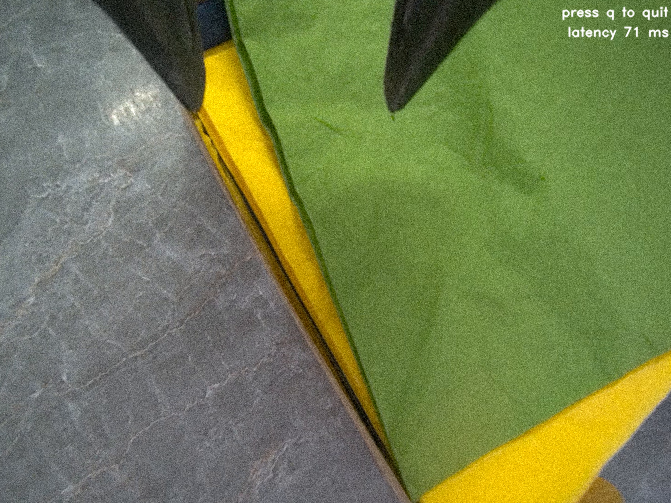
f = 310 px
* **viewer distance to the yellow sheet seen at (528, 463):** 112 millimeters
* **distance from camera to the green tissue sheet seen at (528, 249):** 133 millimeters
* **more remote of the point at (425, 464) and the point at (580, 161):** the point at (580, 161)
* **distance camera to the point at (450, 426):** 108 millimeters
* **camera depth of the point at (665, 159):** 155 millimeters
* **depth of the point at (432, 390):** 109 millimeters
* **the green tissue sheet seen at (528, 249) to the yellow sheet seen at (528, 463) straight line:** 72 millimeters
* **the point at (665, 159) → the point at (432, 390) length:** 141 millimeters
